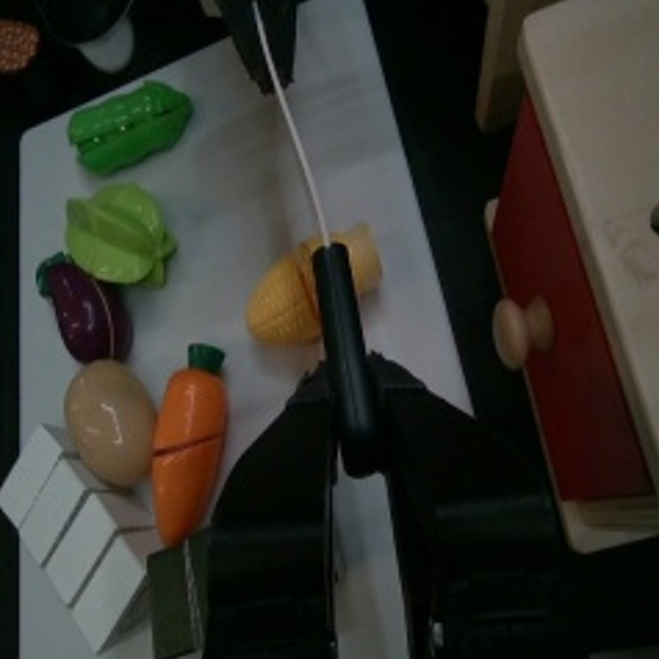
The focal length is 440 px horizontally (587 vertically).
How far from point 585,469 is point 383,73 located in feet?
0.747

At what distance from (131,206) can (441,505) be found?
0.837 ft

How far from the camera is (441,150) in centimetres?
28.0

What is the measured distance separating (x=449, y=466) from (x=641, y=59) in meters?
0.140

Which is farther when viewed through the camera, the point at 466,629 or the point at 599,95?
the point at 599,95

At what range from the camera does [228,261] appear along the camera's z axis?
0.285 m

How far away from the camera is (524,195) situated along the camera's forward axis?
188 millimetres

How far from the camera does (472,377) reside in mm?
242

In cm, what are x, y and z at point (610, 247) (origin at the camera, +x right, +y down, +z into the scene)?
(9.1, -2.0, 13.7)

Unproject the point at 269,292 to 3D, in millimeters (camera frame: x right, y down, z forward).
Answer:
(-32, -15, 237)

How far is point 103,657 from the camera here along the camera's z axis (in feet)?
0.787

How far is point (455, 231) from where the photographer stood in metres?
0.265

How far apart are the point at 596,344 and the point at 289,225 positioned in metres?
0.189

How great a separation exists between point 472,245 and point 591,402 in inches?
4.62

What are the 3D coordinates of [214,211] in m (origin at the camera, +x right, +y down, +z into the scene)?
(-0.078, -0.060, 0.297)

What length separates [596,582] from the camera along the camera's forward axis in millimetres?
206

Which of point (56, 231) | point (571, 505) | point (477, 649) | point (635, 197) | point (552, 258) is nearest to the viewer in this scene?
point (477, 649)

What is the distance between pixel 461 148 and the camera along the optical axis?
278mm

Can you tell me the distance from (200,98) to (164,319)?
5.15 inches

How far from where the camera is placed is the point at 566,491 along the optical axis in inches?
8.16

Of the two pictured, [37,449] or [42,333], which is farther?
[42,333]

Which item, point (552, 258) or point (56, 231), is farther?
point (56, 231)

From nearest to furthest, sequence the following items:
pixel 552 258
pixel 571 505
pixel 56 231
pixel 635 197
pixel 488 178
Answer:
pixel 635 197, pixel 552 258, pixel 571 505, pixel 488 178, pixel 56 231
